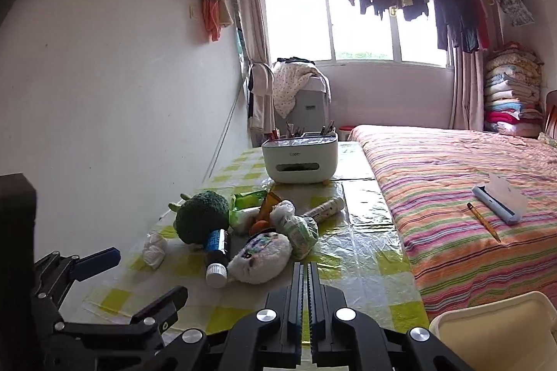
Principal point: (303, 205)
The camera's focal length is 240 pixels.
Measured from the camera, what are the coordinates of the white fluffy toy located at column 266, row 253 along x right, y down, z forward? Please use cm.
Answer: (-5.1, 6.0, 31.2)
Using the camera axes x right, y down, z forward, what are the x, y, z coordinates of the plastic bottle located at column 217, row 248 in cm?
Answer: (-13.2, 6.1, 34.2)
